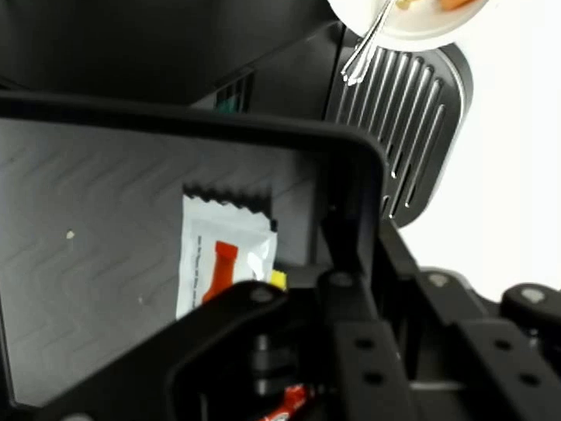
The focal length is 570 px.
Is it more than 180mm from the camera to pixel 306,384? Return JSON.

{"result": false}

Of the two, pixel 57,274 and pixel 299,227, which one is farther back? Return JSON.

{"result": "pixel 57,274"}

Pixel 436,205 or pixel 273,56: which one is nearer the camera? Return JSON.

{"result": "pixel 273,56"}

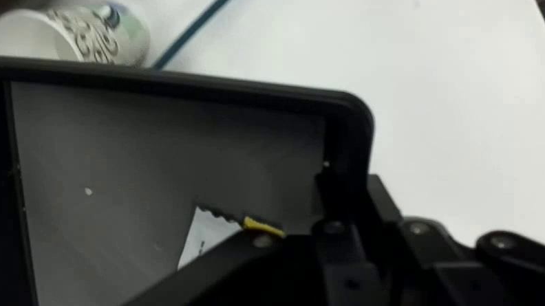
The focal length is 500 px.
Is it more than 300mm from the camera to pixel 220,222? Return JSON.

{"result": false}

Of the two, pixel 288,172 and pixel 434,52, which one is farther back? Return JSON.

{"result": "pixel 434,52"}

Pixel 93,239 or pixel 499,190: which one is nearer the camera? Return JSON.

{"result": "pixel 93,239"}

